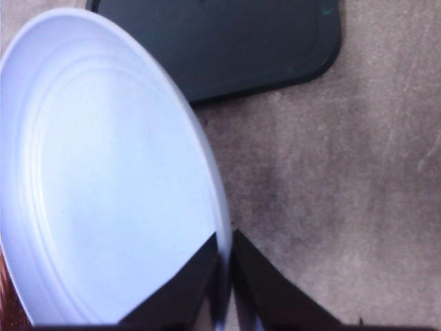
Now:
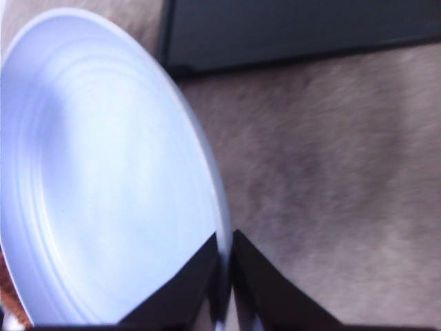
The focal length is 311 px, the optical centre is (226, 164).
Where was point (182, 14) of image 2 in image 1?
hidden
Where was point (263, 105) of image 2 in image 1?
hidden
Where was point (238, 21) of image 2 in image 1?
hidden
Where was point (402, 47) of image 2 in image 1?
[268, 91]
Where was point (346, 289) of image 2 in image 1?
hidden
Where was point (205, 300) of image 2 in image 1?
on the gripper
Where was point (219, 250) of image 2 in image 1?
on the gripper
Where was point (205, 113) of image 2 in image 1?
hidden
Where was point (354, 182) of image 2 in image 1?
[246, 207]
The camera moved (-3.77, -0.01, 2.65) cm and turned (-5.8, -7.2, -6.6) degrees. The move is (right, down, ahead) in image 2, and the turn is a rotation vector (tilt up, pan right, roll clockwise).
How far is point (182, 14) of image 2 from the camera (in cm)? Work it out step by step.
Same point in image 1: hidden, so can't triangulate
Estimated depth: about 30.1 cm
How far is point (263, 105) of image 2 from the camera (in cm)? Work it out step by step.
Same point in image 1: hidden, so can't triangulate
Estimated depth: about 23.2 cm
